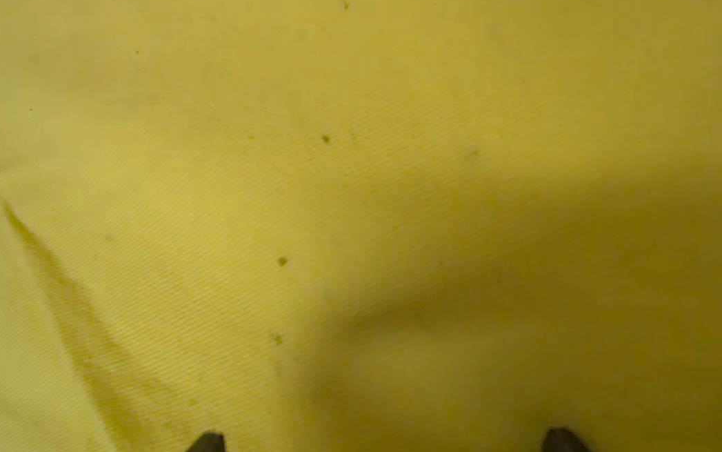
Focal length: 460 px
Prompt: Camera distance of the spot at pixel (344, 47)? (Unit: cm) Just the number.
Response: 11.6

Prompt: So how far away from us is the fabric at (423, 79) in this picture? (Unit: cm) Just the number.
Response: 10.8

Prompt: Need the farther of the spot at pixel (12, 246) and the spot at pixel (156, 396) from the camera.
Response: spot at pixel (12, 246)

